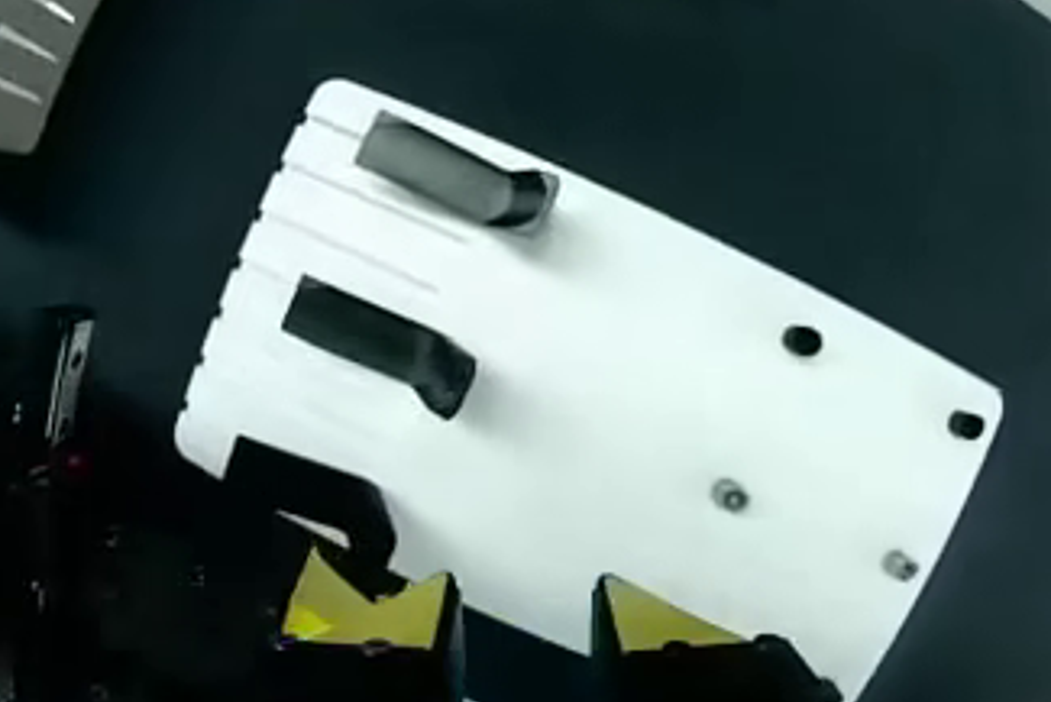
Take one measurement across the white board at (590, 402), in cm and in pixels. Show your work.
True span ≈ 15.7 cm
Edge pixels: (492, 613), (674, 223)
Apparent span = √((674 - 492)² + (613 - 223)²) = 430 px
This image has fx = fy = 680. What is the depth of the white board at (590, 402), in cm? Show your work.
Distance from the camera = focal length · true span / apparent span = 680 · 15.7 / 430 = 24.8 cm
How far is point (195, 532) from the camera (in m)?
0.12
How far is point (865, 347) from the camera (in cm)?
23.0
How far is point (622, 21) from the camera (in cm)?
24.3
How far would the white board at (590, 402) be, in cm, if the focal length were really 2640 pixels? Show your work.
Distance from the camera = focal length · true span / apparent span = 2640 · 15.7 / 430 = 96.4 cm
